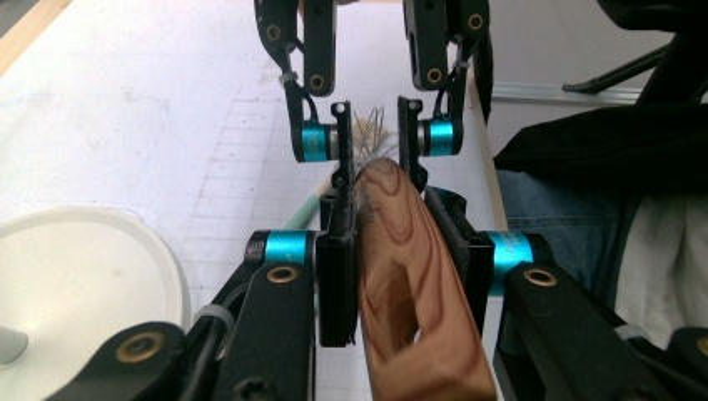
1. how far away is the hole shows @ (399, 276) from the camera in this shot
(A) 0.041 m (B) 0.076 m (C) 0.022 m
B
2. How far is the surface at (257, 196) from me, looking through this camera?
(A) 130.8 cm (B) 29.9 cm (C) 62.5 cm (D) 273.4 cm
B
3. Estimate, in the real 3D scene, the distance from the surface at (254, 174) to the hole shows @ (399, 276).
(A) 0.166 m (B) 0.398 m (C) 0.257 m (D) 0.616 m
C
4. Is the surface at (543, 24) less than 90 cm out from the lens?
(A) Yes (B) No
B
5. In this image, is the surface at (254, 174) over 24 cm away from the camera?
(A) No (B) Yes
B
